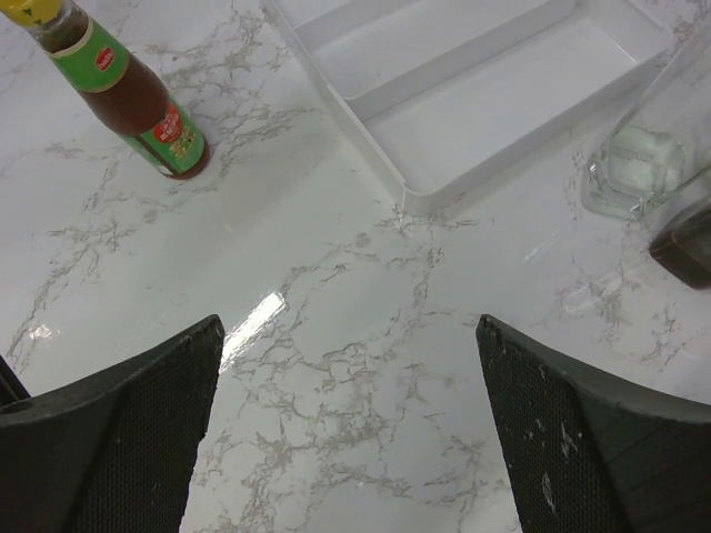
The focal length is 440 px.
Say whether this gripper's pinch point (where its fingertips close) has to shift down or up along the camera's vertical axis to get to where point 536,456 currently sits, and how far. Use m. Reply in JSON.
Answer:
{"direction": "down", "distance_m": 0.025}

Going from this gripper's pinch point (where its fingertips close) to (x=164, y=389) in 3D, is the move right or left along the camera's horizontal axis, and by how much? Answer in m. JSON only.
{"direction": "left", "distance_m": 0.044}

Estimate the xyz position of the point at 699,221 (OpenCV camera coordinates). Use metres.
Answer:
(0.248, -0.033, 0.308)

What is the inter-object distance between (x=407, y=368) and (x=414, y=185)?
0.155m

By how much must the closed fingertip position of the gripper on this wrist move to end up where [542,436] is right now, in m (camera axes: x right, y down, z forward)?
(0.045, 0.018, -0.050)

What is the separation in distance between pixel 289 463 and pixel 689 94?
0.351 metres

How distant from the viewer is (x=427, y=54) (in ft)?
1.371

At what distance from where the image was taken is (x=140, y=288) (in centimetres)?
37.1

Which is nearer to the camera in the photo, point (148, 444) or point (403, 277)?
point (148, 444)

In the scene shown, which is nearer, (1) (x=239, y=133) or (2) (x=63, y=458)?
(2) (x=63, y=458)

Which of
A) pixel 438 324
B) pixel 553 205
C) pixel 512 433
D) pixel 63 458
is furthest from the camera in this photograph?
pixel 553 205

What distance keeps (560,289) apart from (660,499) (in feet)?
1.013

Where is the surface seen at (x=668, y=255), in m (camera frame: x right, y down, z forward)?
(0.243, -0.009, 0.331)

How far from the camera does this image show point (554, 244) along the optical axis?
357 millimetres

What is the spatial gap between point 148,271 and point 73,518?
0.333 meters

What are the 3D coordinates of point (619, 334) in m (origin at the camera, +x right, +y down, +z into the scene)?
(0.205, 0.052, 0.332)

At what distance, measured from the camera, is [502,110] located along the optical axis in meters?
0.396

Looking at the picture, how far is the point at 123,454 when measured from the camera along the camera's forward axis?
8.7cm

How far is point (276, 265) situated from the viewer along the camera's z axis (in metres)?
0.369

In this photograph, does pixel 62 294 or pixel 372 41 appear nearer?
pixel 62 294

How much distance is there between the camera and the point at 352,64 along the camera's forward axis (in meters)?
0.420

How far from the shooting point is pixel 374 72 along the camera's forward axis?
0.416m

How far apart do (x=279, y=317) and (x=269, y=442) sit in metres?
0.096

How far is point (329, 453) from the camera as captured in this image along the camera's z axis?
32.1 cm

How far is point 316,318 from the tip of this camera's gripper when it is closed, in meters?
0.207

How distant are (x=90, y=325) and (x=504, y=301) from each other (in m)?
0.345

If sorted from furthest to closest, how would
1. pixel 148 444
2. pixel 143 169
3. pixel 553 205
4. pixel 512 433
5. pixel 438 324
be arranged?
pixel 143 169 > pixel 553 205 > pixel 438 324 > pixel 512 433 > pixel 148 444
